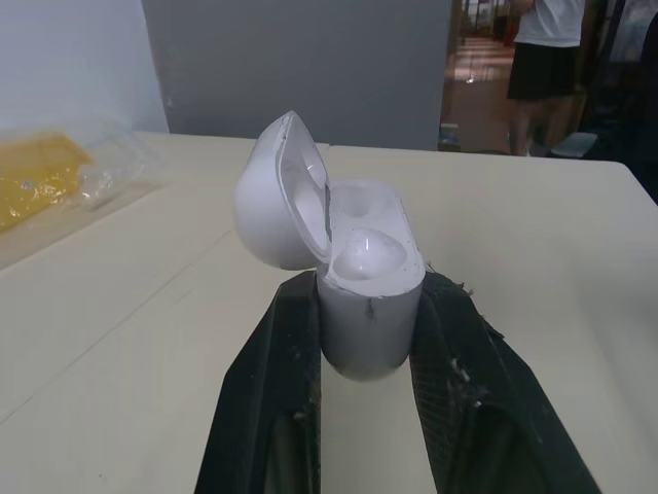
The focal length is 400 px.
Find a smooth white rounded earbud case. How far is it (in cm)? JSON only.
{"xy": [345, 231], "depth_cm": 8.5}
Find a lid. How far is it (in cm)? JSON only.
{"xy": [282, 189], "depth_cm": 7.3}
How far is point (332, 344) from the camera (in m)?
0.08
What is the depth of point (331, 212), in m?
0.09
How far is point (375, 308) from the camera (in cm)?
7.3
